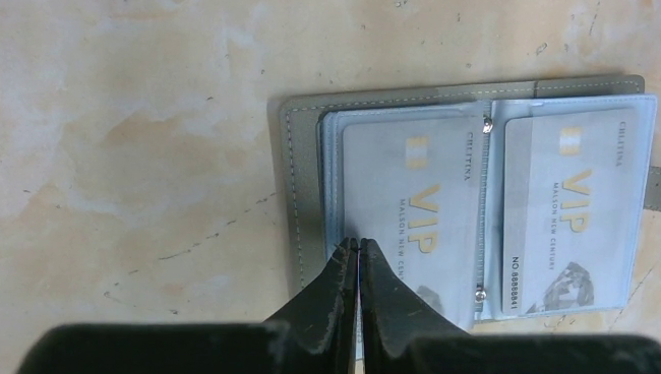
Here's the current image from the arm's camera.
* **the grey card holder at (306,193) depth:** 15 centimeters
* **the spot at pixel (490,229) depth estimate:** 17 centimeters
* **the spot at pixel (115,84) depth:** 13 centimeters
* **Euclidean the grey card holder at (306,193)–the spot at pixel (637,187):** 14 centimeters
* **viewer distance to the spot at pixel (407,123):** 15 centimeters
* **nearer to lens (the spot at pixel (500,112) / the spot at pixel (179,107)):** the spot at pixel (179,107)
